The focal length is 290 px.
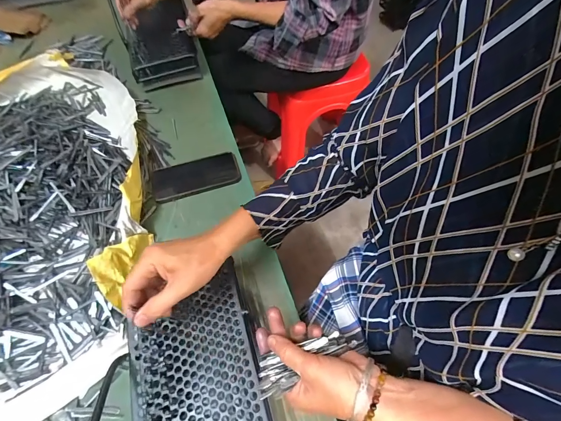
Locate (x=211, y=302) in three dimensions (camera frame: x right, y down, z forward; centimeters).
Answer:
(-9.1, 12.2, 38.5)

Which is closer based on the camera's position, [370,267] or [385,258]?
[385,258]

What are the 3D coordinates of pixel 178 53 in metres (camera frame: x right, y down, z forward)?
(-0.242, -0.373, 0.694)

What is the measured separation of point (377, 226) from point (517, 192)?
7.02 inches

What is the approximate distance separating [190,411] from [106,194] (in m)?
0.404

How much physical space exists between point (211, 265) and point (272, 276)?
0.158 metres

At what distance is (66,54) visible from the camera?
770 millimetres

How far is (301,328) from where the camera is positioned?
30.9 centimetres

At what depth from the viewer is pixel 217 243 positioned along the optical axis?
1.084ft

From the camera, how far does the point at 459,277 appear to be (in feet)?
0.860

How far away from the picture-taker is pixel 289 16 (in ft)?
2.093

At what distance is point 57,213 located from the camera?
509 mm

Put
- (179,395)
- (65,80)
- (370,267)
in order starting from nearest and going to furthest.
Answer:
(179,395)
(370,267)
(65,80)

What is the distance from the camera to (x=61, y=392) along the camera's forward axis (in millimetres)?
392

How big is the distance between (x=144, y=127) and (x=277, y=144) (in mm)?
611

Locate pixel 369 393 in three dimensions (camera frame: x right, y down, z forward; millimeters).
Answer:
(79, 162, 258)

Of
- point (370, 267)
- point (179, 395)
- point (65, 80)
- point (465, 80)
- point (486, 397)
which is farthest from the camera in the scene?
point (65, 80)

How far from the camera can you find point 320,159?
38.7 centimetres

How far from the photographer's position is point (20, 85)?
720mm

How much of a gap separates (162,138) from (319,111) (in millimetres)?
556

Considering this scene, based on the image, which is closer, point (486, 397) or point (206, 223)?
point (486, 397)

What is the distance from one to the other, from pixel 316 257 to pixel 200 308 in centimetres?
81.0

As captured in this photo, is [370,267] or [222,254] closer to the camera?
[222,254]
